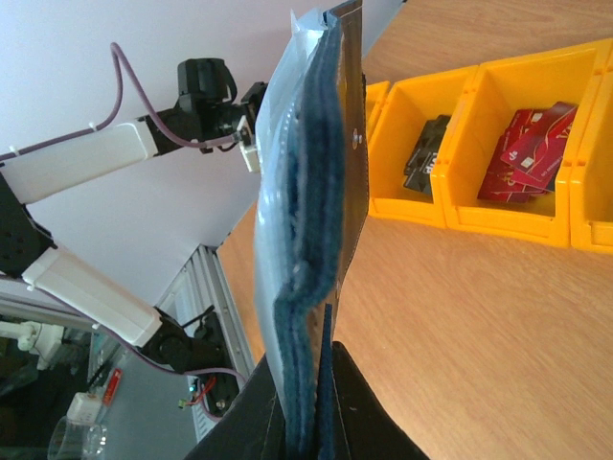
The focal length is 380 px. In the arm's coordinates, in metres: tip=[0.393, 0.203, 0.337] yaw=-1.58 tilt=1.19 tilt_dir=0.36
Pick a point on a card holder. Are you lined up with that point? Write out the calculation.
Card holder: at (311, 240)
Spot straight below the gripper: (584, 445)
Error right in the image ≈ 0.029 m (measured in the arm's xy plane; from this camera angle, the point appears left of the landing spot)
Error up in the image ≈ 0.009 m
Image right, in the arm's axes = (cos(yaw), sin(yaw)) = (cos(-1.58), sin(-1.58)) = (-0.009, -1.000)
Image up, in the arm's axes = (-sin(yaw), cos(yaw)) = (1.000, -0.009)
Move = error right · image right + error up · image up = 0.029 · (-0.009, -1.000) + 0.009 · (1.000, -0.009) = (0.009, -0.029) m
New position = tip + move = (0.393, 0.203) + (0.009, -0.029) = (0.402, 0.174) m
Length of the move = √(0.009² + (-0.029)²) = 0.030 m
Lined up (within 0.02 m)? 0.030 ≥ 0.02, so no
